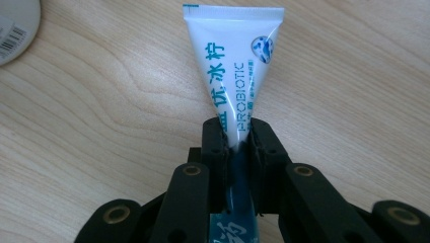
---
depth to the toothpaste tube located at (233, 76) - 8.0 cm
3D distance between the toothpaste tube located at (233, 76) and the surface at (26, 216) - 14.6 cm
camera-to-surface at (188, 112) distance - 13.4 cm
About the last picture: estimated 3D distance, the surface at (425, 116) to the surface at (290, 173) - 12.4 cm
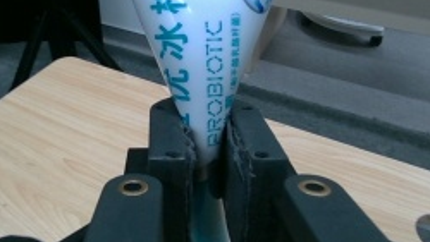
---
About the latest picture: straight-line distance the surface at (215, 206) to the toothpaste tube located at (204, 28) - 4.7 cm
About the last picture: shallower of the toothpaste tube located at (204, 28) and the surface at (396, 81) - The toothpaste tube located at (204, 28)
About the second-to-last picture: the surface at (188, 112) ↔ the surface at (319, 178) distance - 8.6 cm
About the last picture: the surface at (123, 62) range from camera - 164.6 cm
